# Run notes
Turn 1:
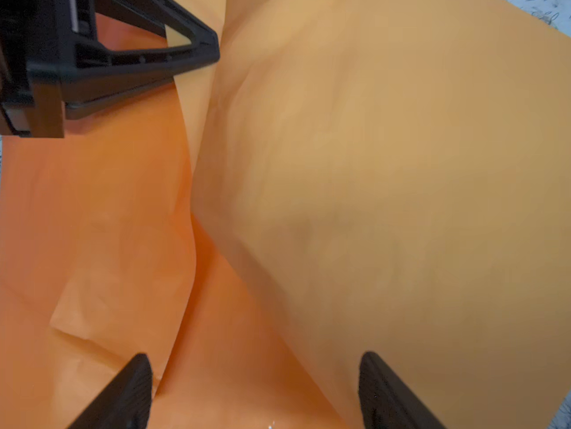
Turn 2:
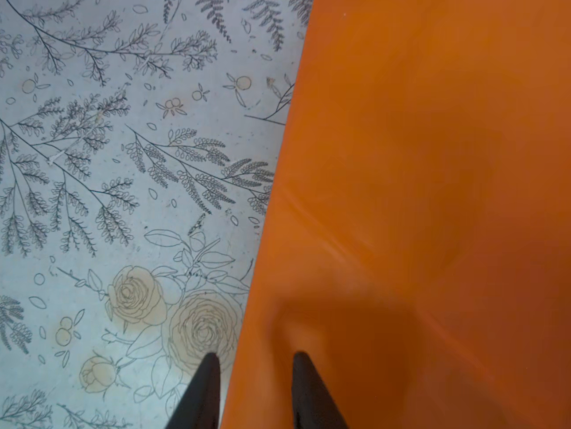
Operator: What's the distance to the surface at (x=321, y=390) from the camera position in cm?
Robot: around 7.9 cm
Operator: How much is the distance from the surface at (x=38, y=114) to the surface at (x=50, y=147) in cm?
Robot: around 2.3 cm
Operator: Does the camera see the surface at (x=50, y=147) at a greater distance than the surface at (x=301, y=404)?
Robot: yes
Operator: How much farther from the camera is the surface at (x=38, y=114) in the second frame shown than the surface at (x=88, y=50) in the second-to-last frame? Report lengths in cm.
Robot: 5.9 cm
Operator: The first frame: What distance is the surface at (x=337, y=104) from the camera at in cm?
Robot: around 22.6 cm
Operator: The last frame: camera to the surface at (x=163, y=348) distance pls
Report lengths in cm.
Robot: around 14.4 cm
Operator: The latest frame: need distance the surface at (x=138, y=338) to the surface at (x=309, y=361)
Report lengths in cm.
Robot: around 9.9 cm
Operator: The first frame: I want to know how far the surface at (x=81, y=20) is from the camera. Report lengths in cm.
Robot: around 10.7 cm
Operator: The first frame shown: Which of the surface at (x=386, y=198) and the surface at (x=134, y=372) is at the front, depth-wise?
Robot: the surface at (x=134, y=372)
